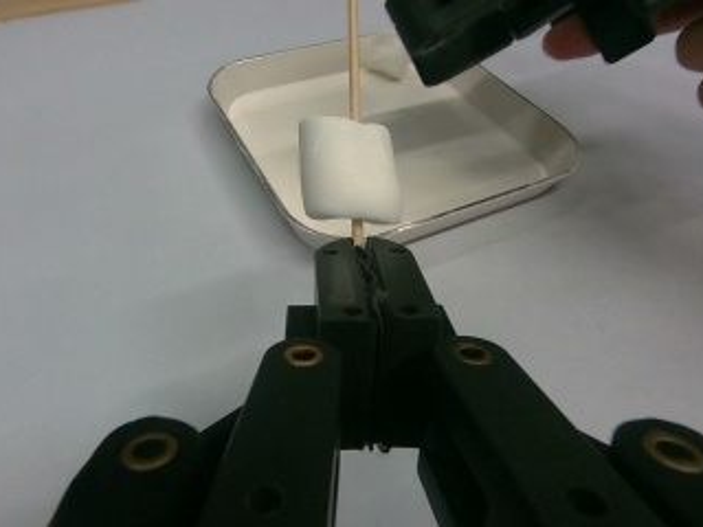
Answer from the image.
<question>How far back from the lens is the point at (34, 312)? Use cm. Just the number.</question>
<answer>16.7</answer>
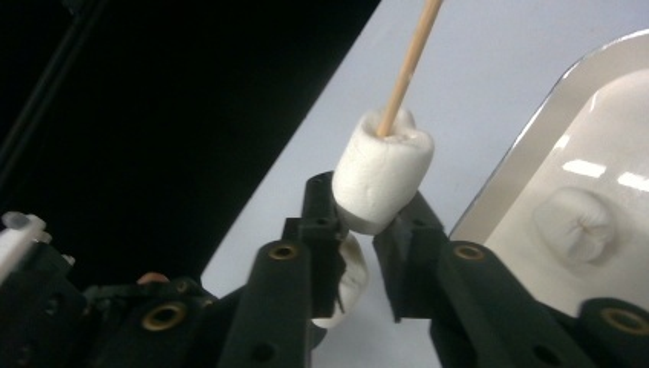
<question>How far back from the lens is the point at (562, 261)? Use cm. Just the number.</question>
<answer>14.5</answer>
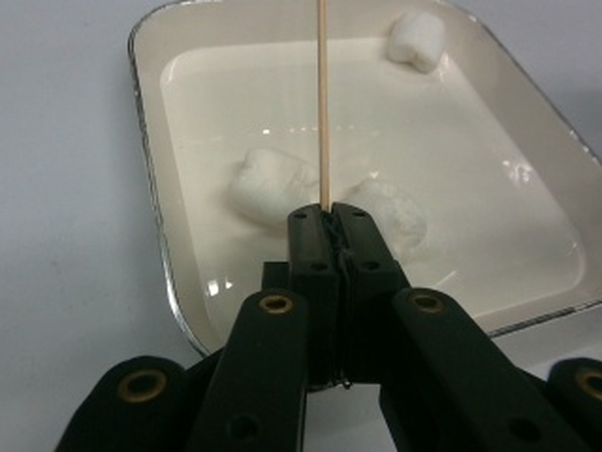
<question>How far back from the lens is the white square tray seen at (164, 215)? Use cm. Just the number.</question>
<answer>10.9</answer>
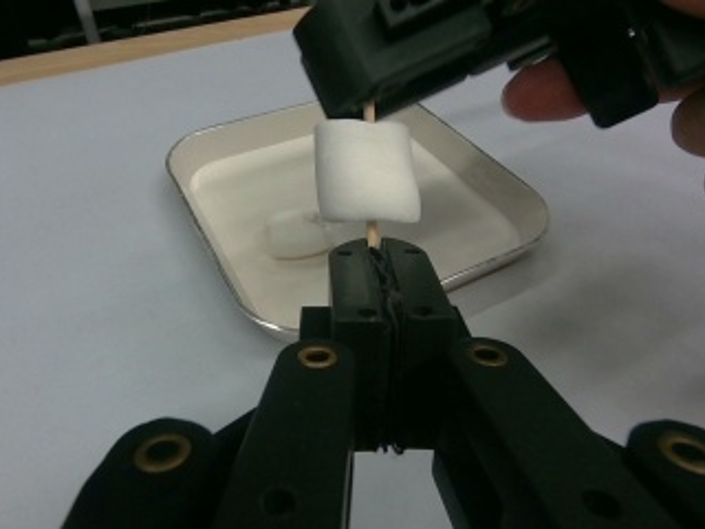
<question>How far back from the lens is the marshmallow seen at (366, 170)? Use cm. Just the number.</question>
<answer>9.1</answer>
